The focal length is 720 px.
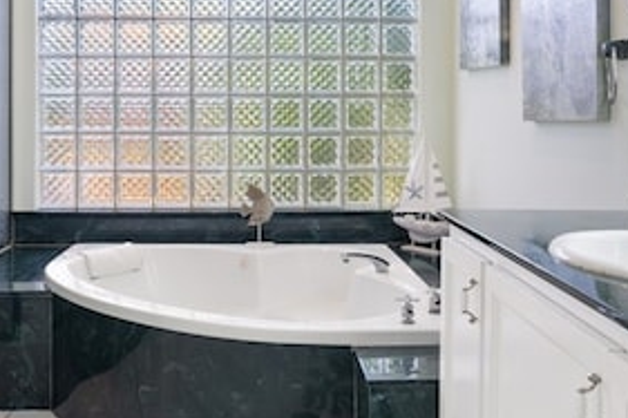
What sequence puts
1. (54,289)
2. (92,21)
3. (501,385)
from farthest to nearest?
1. (92,21)
2. (54,289)
3. (501,385)

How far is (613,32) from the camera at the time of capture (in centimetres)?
192

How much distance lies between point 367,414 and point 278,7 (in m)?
2.06

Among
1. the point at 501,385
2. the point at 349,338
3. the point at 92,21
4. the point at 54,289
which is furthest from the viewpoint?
the point at 92,21

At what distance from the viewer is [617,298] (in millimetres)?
976

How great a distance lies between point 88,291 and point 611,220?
1695 millimetres

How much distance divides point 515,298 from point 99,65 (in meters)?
2.54

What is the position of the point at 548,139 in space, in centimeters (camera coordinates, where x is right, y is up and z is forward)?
(76, 23, 235)

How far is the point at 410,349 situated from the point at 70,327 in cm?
124

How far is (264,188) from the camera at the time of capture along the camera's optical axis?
3.42 m

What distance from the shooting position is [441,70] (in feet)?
11.1

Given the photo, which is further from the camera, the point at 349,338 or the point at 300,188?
the point at 300,188

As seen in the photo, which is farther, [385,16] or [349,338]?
[385,16]

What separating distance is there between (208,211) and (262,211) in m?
0.31

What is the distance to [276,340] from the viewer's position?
6.94 ft

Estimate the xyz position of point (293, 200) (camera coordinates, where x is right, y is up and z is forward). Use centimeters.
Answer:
(-10, 5, 345)

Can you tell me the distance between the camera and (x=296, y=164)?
3.42 m

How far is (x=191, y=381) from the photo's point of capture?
2196mm

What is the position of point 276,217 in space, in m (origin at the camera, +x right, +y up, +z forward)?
(-0.18, -0.03, 3.36)

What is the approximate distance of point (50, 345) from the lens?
2757 mm

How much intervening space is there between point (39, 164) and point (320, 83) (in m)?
1.38

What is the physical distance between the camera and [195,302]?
3.11m

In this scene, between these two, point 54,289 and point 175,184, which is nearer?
point 54,289
